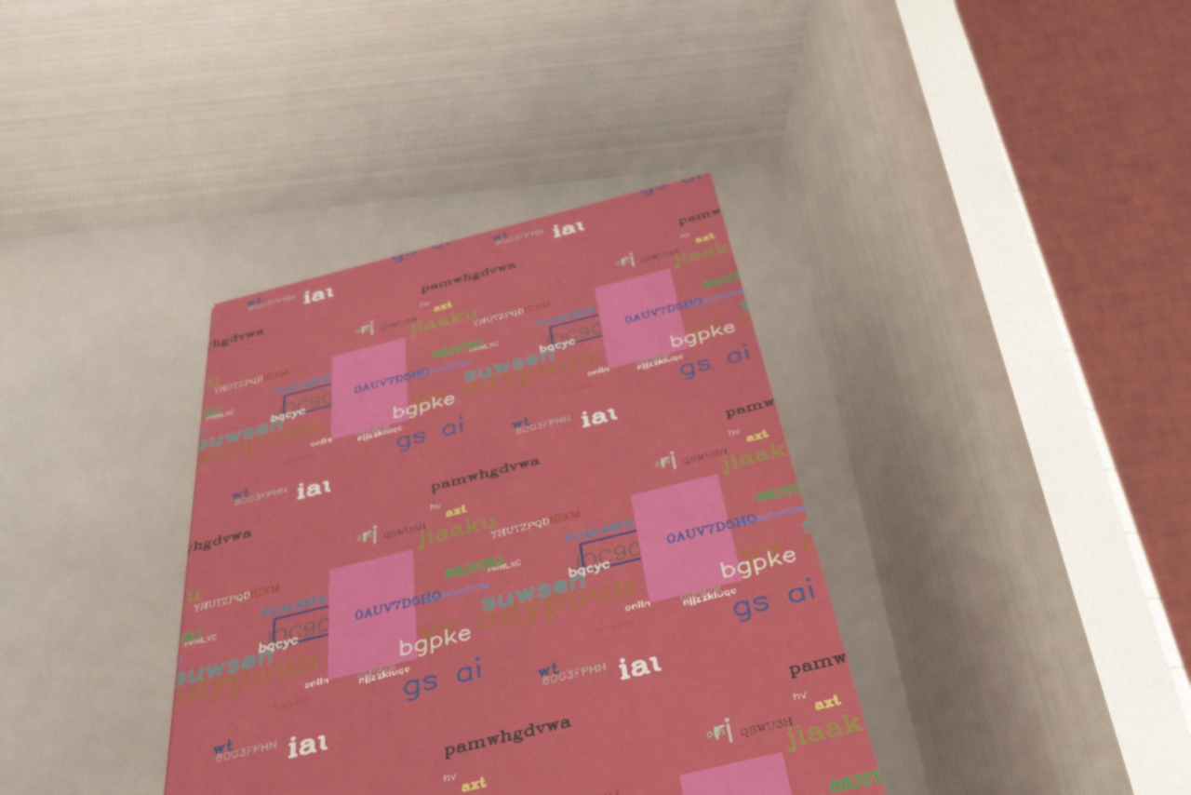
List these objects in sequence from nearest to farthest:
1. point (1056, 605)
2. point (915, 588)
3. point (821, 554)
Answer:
1. point (1056, 605)
2. point (915, 588)
3. point (821, 554)

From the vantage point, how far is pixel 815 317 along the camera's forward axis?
15.89 inches

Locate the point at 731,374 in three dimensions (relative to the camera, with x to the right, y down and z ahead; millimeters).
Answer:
(27, -5, 295)

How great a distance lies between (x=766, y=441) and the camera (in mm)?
281

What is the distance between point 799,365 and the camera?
0.397m

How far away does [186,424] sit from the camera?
0.386 m

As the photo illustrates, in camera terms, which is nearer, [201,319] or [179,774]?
[179,774]

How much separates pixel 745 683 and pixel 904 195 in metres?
0.117

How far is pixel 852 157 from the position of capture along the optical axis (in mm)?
348

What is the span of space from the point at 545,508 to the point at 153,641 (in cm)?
12.8

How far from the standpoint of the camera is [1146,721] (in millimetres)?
234

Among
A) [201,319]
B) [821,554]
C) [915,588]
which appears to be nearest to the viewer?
[915,588]

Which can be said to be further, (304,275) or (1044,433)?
(304,275)

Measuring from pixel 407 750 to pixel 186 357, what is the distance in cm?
17.5

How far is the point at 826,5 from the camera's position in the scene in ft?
1.168

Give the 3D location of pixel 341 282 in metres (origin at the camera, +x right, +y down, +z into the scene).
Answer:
(-0.059, -0.026, 0.344)

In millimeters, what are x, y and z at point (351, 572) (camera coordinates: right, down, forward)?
(-46, 33, 284)

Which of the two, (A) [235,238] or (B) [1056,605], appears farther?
(A) [235,238]

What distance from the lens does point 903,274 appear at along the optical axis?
1.044 ft

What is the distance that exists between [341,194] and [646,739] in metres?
0.218

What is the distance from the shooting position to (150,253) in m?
0.410

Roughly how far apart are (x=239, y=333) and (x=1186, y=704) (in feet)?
0.790

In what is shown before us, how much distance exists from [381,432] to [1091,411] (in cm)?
19.7
